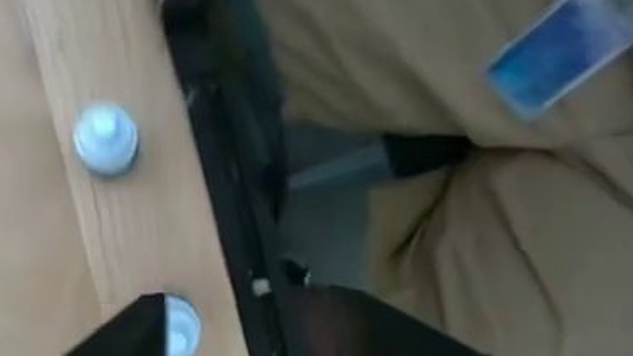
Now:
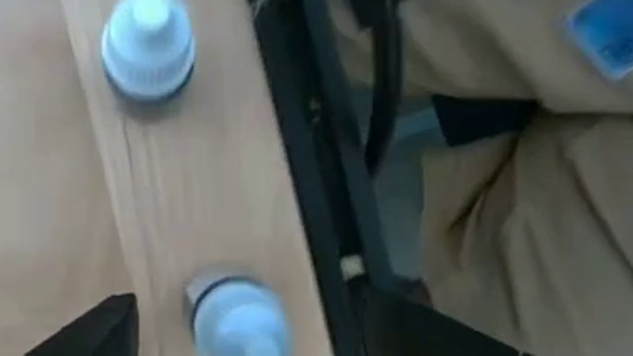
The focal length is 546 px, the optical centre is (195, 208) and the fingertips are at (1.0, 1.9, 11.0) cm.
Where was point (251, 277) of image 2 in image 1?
[184, 296]
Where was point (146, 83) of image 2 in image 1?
[105, 163]
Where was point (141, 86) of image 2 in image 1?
[101, 164]
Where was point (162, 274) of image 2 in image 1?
[120, 296]
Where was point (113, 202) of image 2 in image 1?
[85, 244]
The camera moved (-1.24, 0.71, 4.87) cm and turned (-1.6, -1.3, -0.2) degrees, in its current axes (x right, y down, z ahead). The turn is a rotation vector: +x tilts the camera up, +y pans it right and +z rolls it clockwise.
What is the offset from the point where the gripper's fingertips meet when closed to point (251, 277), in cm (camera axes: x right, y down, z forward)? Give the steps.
In image 1: (184, 296)
Lens distortion: small
Corrected for the turn = (184, 296) rotated by (1.6, 1.3, 0.2) degrees = (196, 280)
Disparity in x = 196 - 251 = -55 px
Pixels from centre = 196 - 195 = 1 px
Depth = (focal length × move right - pixels from centre × move ahead) / disparity = (546 × (-1.24) - 1 × 4.87) / (-55) = (-677.04 - 4.87) / (-55) = -681.91 / (-55) = 12.4 cm
Right of the camera = (x - centre x) × depth / focal length = (251 - 195) × 12.4 / 546 = 1.3 cm
Down from the camera = (y - centre y) × depth / focal length = (277 - 208) × 12.4 / 546 = 1.6 cm
From the fingertips = (right, down, depth) - fingertips = (1.3, 1.6, 12.4) - (1.0, 1.9, 11.0) = (0.3, -0.3, 1.4) cm
Between the fingers? maybe
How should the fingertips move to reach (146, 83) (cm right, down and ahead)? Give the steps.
In image 1: (105, 163)
Lens distortion: small
Corrected for the turn = (105, 163) rotated by (1.6, 1.3, 0.2) degrees = (118, 148)
Disparity in y = 148 - 83 = 65 px
Pixels from centre = 148 - 208 = -60 px
Depth = (focal length × move down - pixels from centre × move ahead) / disparity = (546 × 0.71 - (-60) × 4.87) / 65 = (387.66 - (-292.2)) / 65 = 679.86 / 65 = 10.5 cm
Right of the camera = (x - centre x) × depth / focal length = (146 - 195) × 10.5 / 546 = -0.9 cm
Down from the camera = (y - centre y) × depth / focal length = (83 - 208) × 10.5 / 546 = -2.4 cm
From the fingertips = (right, down, depth) - fingertips = (-0.9, -2.4, 10.5) - (1.0, 1.9, 11.0) = (-1.9, -4.3, -0.5) cm
Between the fingers? no
